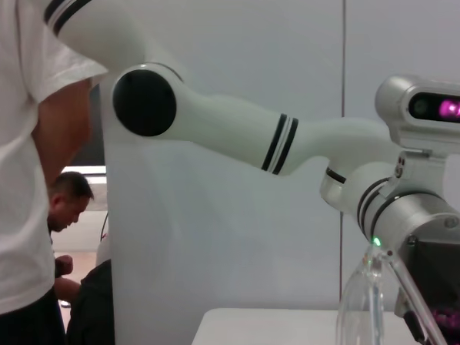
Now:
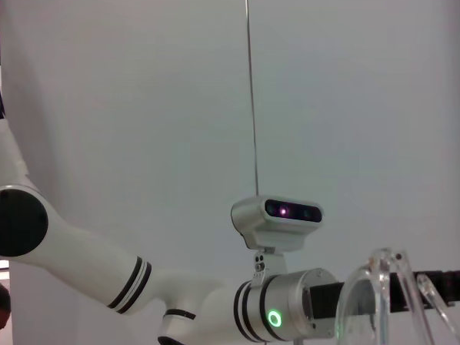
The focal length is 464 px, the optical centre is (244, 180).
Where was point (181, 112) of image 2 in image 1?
[270, 17]
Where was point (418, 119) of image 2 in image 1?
out of view
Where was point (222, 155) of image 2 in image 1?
[310, 63]
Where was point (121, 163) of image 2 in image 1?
[208, 69]
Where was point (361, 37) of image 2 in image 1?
out of view
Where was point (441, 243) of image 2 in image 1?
out of view
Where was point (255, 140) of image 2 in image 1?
[345, 48]
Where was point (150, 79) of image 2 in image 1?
out of view
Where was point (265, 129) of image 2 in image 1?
[357, 37]
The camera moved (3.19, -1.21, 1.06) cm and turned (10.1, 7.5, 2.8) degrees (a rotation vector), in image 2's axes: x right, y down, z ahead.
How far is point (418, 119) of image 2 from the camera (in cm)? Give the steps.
Match in image 1: out of view, so can't triangulate
Depth by eye ≈ 75.5 cm
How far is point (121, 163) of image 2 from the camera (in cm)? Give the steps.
Match in image 1: (208, 69)
Lens distortion: small
With the camera's turn undone = (208, 69) rotated by (-10.1, -7.5, -2.8) degrees = (144, 155)
Shift in x = 144 − 121 = 23 px
Pixels from centre = 144 − 244 = -100 px
Depth = (focal length × move right − pixels from centre × move ahead) / shift = (464 × 3.19 − (-100) × 1.06) / 23 = (1480.16 − (-106)) / 23 = 1586.16 / 23 = 69.0 cm
